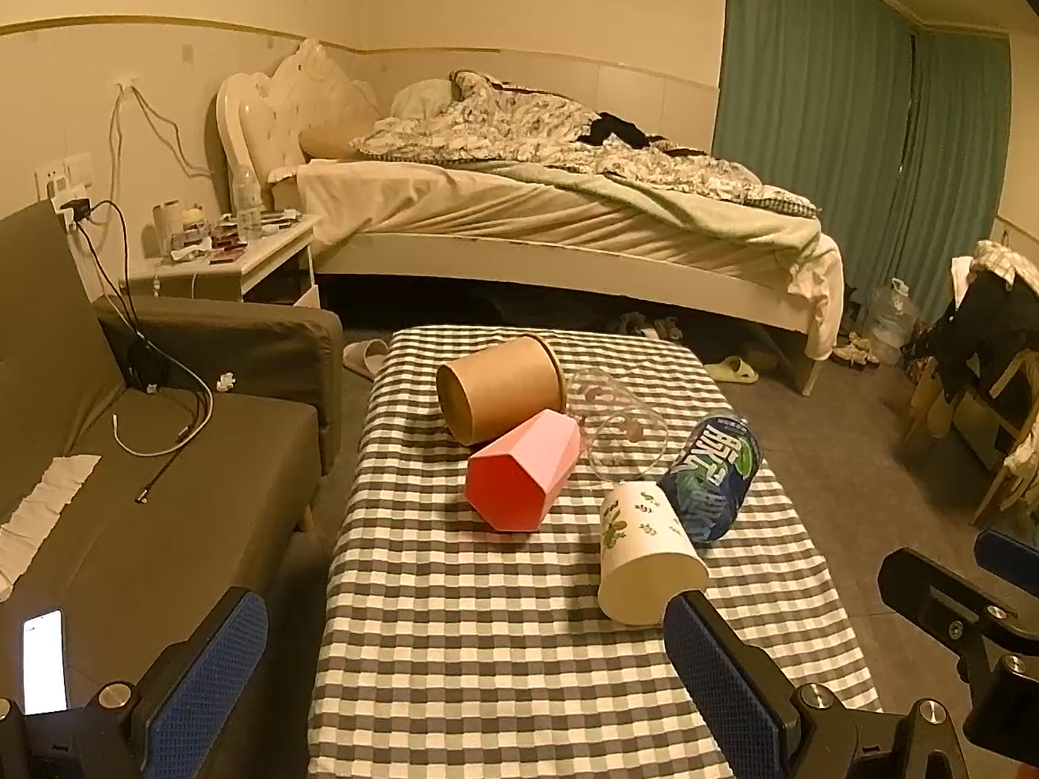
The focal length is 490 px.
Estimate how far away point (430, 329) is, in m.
0.594
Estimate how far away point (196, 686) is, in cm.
7.3
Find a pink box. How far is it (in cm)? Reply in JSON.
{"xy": [514, 482], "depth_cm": 32.9}
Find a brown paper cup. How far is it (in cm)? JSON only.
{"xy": [492, 390], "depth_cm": 38.8}
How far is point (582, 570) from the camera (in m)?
0.333
